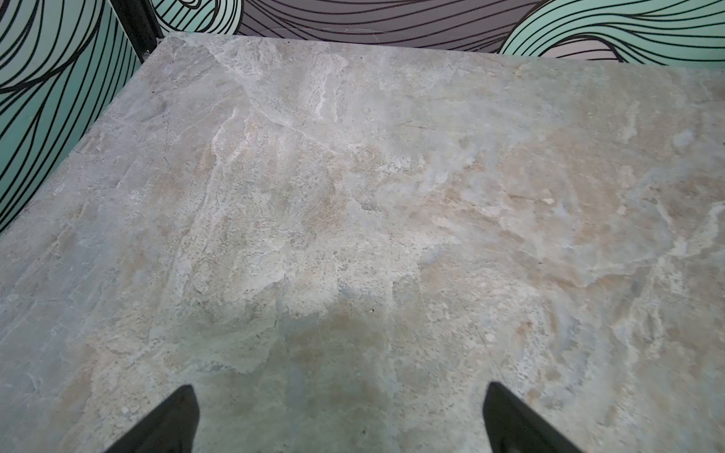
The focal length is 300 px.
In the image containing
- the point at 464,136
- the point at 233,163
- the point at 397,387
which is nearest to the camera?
the point at 397,387

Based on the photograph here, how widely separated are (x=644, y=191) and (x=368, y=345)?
0.253 meters

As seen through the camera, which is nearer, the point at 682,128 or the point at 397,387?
the point at 397,387

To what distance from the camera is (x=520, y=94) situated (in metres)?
0.318

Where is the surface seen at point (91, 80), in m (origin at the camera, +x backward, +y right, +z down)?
(-0.299, -0.292, -0.147)

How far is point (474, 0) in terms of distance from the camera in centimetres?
35.6

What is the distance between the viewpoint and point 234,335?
164 millimetres

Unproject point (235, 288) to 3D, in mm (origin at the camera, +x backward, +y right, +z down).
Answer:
(-179, -79, 36)

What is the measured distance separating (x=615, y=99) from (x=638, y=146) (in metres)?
0.070

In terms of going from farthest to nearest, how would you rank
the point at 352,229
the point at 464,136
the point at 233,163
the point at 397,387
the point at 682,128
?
the point at 682,128, the point at 464,136, the point at 233,163, the point at 352,229, the point at 397,387

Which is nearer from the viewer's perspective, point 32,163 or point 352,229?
point 352,229

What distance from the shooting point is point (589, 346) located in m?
0.181

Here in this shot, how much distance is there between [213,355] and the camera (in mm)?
158

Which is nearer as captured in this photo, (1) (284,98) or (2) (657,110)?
(1) (284,98)

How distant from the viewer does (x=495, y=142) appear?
27.3 cm

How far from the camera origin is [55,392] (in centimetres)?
14.1

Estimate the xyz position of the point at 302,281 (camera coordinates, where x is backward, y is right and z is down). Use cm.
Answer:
(-18.6, -3.9, 3.2)

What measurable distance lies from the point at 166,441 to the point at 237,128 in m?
0.235

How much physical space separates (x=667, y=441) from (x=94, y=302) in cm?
31.5

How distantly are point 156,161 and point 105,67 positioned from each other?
192 mm

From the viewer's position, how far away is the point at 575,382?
0.169m

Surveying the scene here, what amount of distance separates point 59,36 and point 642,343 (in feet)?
1.697

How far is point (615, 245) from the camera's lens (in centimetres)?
22.2
